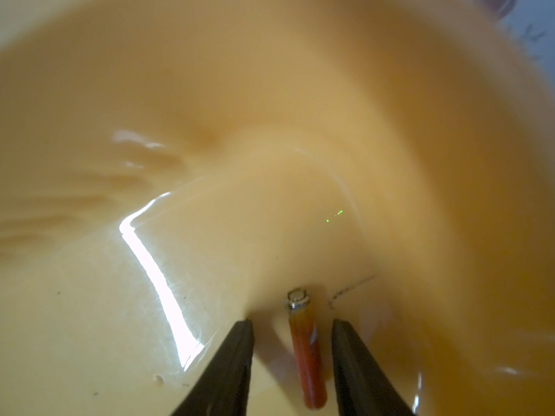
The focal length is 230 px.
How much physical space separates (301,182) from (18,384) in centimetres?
14.9

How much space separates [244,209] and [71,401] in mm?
113

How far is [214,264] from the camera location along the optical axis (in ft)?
0.317

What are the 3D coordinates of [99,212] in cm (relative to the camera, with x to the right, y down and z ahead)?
(-6.9, 0.1, 9.5)

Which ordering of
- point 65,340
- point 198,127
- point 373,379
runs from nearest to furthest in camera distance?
1. point 373,379
2. point 198,127
3. point 65,340

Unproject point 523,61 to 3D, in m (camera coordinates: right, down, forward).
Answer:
(0.096, -0.053, 0.083)

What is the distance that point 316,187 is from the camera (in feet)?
0.294

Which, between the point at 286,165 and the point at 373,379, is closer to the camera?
the point at 373,379

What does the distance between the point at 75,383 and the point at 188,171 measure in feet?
0.337

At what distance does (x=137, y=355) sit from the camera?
105 millimetres

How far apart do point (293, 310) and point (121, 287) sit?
0.071 metres

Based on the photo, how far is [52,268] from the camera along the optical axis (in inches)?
3.96

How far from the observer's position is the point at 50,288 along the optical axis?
0.102 meters

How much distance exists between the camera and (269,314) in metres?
0.098

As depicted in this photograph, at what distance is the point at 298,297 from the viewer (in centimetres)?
9.4

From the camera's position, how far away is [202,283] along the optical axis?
0.321ft
